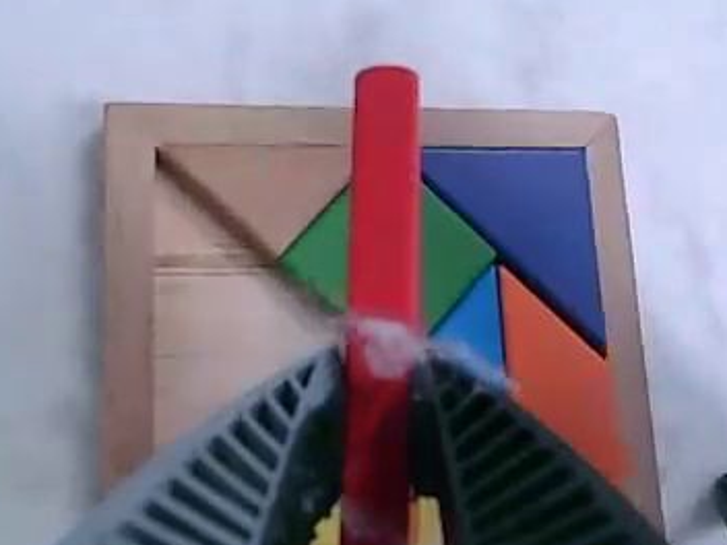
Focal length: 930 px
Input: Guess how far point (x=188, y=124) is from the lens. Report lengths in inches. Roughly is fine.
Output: About 8 inches
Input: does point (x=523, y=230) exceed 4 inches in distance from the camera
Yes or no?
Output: Yes
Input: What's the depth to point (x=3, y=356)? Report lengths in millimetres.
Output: About 193 millimetres
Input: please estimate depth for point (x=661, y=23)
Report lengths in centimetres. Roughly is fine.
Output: About 24 centimetres
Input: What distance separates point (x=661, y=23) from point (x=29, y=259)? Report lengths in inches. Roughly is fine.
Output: About 6 inches
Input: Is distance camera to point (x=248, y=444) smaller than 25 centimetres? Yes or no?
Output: Yes
